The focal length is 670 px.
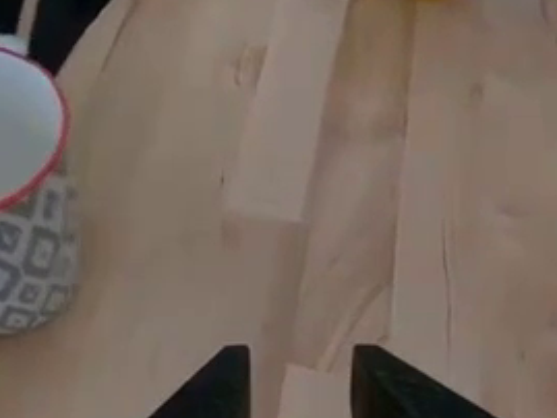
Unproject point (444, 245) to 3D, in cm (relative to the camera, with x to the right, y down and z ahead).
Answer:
(8.8, 2.0, 36.0)

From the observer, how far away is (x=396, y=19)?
18.24 inches

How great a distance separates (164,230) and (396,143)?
0.147m

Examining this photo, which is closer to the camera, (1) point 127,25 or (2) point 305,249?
(2) point 305,249

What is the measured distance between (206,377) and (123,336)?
0.745 ft

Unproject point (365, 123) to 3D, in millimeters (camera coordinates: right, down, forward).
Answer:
(51, -50, 405)

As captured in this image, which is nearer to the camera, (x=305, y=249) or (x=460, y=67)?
(x=305, y=249)

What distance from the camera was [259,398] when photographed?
0.979ft

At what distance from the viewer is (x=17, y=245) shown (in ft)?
0.794

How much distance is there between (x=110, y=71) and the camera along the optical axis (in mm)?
402

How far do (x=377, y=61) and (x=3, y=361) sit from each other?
287 mm

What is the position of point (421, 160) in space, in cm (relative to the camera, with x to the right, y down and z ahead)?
(8.1, -2.7, 39.3)

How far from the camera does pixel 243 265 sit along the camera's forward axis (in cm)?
33.7

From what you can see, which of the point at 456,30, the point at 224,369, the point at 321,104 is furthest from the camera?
the point at 456,30

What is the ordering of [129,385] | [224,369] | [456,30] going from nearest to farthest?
[224,369] → [129,385] → [456,30]

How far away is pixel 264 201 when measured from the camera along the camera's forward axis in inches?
14.23

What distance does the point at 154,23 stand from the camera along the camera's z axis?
0.431 metres

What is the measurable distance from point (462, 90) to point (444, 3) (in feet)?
0.272

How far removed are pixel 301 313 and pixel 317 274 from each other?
0.081 feet

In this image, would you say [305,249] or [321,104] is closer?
[305,249]

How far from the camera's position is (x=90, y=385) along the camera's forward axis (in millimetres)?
290

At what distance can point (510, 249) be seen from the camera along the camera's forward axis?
36.4cm

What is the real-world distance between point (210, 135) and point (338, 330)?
0.441 feet
